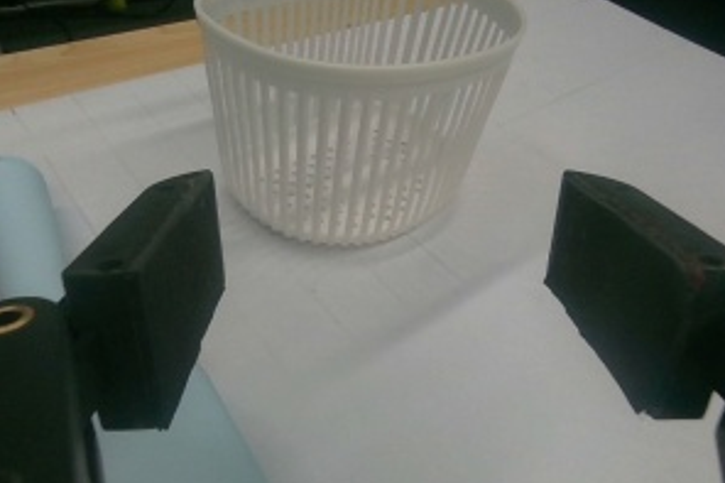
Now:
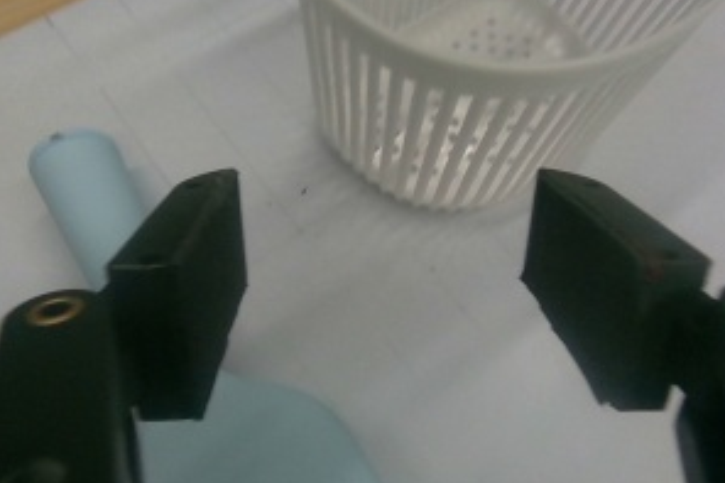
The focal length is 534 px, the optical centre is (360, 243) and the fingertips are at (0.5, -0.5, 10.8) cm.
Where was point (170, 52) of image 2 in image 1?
[110, 136]
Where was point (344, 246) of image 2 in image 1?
[236, 274]
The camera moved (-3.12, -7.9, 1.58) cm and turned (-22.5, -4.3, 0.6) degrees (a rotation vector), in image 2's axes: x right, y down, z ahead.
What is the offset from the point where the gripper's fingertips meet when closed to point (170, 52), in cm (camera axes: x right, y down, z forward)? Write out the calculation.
Match in image 1: (110, 136)
Lens distortion: small
Corrected for the turn = (110, 136) rotated by (22.5, 4.3, -0.6) degrees = (117, -103)
Parallax in y = -103 - 52 = -155 px
Pixels from centre = -103 - 243 = -346 px
Depth = (focal length * move down - pixels from centre * move ahead) / parallax = (534 * (-7.9) - (-346) * 1.58) / (-155) = (-4218.6 - (-546.68)) / (-155) = -3671.92 / (-155) = 23.7 cm
Right of the camera = (x - centre x) * depth / focal length = (170 - 360) * 23.7 / 534 = -8.4 cm
Down from the camera = (y - centre y) * depth / focal length = (52 - 243) * 23.7 / 534 = -8.5 cm
Offset = (right, down, depth) - fingertips = (-8.4, -8.5, 23.7) - (0.5, -0.5, 10.8) = (-8.9, -8.0, 12.9) cm
Would the fingertips close on that exact spot? no
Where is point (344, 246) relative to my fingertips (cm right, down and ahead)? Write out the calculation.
Match in image 1: (236, 274)
Lens distortion: small
Corrected for the turn = (236, 274) rotated by (22.5, 4.3, -0.6) degrees = (272, 60)
Parallax in y = 60 - 246 = -186 px
Pixels from centre = 60 - 243 = -183 px
Depth = (focal length * move down - pixels from centre * move ahead) / parallax = (534 * (-7.9) - (-183) * 1.58) / (-186) = (-4218.6 - (-289.14)) / (-186) = -3929.46 / (-186) = 21.1 cm
Right of the camera = (x - centre x) * depth / focal length = (344 - 360) * 21.1 / 534 = -0.6 cm
Down from the camera = (y - centre y) * depth / focal length = (246 - 243) * 21.1 / 534 = 0.1 cm
Offset = (right, down, depth) - fingertips = (-0.6, 0.1, 21.1) - (0.5, -0.5, 10.8) = (-1.1, 0.6, 10.3) cm
Would the fingertips close on that exact spot? no
